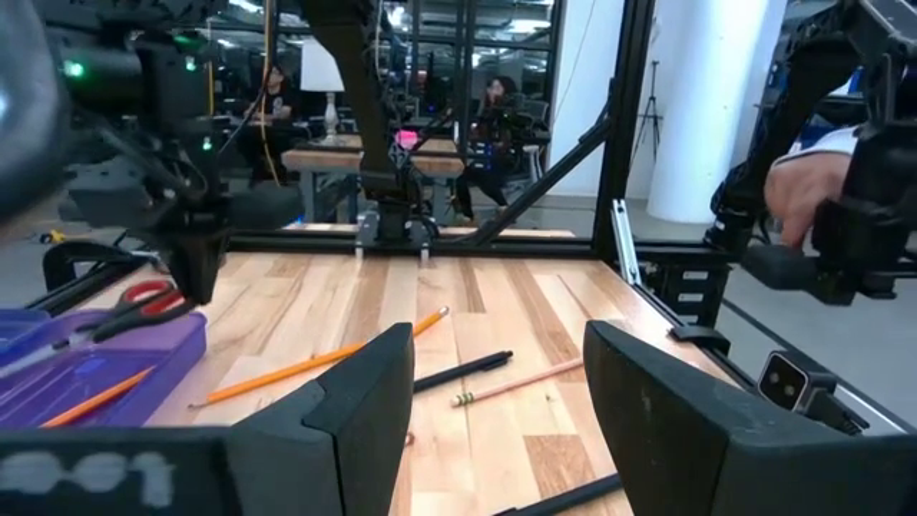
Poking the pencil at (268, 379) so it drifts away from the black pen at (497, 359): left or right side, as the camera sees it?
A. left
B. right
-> B
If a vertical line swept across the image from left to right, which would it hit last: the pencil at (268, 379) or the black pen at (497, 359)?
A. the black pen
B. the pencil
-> A
